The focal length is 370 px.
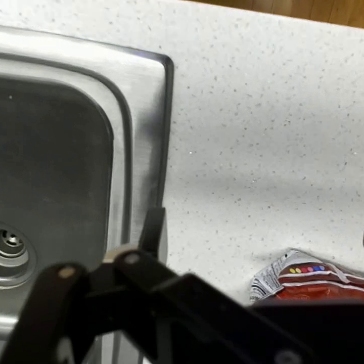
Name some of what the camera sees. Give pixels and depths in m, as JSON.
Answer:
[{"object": "packet", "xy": [319, 281], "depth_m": 0.330}]

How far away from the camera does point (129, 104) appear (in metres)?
0.317

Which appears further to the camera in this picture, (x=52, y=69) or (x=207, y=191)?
(x=207, y=191)

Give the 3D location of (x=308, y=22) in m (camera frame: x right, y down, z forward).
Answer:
(0.103, -0.128, 0.292)

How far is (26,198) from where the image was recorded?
1.664 feet

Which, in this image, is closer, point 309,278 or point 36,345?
point 36,345

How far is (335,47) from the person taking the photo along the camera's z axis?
0.981 ft

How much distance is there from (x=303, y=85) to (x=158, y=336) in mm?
269

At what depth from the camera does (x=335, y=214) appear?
1.191 ft

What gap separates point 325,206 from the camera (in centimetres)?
35.9

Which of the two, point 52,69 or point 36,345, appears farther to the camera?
point 52,69

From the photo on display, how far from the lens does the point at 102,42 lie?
301mm

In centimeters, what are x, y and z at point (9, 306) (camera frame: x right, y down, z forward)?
(-26.3, 19.0, 57.6)

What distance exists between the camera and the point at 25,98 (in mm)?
449

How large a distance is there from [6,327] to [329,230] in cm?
49.0

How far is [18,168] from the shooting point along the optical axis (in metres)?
0.488

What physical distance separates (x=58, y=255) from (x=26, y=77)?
30.5cm

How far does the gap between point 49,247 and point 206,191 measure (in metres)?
0.297
